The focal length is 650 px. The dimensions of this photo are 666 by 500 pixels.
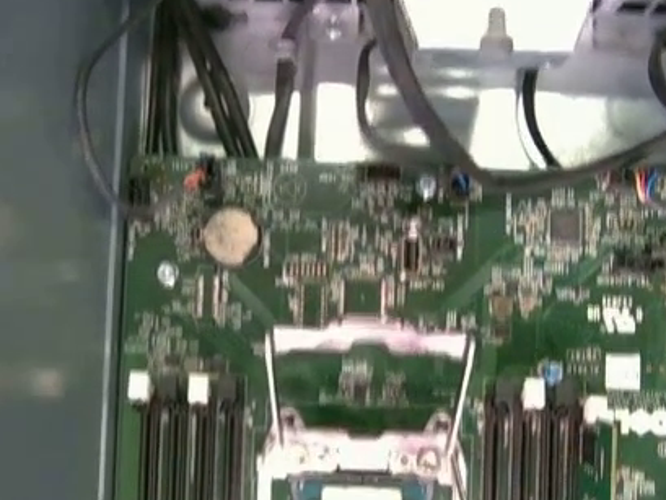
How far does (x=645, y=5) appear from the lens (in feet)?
0.800

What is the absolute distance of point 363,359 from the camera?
0.768ft

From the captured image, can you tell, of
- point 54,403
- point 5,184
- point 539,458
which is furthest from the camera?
point 539,458

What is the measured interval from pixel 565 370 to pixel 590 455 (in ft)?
0.106

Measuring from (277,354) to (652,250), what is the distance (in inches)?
5.63

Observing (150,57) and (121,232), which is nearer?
(121,232)

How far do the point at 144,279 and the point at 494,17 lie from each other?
151 millimetres

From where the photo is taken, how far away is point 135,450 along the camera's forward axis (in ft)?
0.761

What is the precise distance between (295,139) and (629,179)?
0.409 feet

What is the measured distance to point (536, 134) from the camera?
24.4 cm

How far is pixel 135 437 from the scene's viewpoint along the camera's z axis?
233mm

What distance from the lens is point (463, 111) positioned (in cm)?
25.8

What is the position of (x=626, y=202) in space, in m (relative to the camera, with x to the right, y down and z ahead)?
(0.109, -0.017, 0.238)

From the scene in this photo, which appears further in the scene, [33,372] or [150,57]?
[150,57]

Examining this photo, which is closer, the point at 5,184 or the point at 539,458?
the point at 5,184

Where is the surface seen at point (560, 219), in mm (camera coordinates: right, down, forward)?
(84, -11, 238)

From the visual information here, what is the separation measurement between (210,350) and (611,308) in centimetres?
14.8

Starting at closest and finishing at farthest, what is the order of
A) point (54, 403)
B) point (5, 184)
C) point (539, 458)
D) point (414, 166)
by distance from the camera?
point (5, 184), point (54, 403), point (539, 458), point (414, 166)

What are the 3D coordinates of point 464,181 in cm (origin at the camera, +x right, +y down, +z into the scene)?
(4.5, -2.3, 22.2)

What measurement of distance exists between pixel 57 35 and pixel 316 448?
0.510 feet

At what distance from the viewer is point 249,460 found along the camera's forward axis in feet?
0.756

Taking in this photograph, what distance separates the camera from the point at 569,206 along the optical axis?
0.239 m

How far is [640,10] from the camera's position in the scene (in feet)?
0.813
